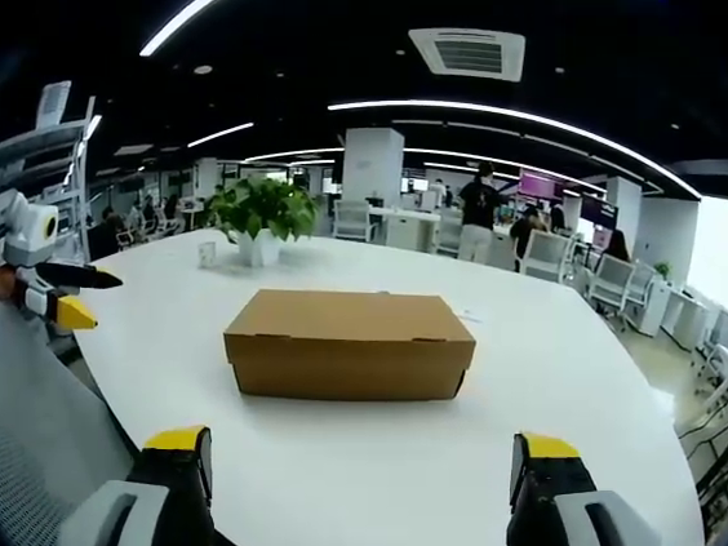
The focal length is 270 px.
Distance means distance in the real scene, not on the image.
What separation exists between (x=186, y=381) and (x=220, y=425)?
0.361 feet

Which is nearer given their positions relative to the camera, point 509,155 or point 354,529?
point 354,529

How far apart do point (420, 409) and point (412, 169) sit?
654.0 cm

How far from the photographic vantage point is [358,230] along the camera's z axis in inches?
140.83

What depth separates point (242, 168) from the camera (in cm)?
580.8

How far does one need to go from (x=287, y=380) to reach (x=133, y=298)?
617 millimetres

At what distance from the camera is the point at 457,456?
0.234 m

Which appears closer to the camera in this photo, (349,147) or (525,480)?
(525,480)

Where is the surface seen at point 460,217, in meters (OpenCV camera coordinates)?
(1.125, -0.673, 3.046)

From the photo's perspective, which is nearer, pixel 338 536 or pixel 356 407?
pixel 338 536

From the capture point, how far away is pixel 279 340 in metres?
0.283

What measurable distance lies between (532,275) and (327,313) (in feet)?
8.690

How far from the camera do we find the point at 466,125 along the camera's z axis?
4.494 metres

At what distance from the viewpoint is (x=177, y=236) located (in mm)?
1547

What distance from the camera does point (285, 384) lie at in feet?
0.995

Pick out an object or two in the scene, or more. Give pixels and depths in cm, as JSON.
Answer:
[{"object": "shoe box", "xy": [349, 343], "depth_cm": 28.9}]

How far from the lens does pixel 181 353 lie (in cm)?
37.3

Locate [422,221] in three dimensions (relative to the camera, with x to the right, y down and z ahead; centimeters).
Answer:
(74.7, -66.9, 340.8)
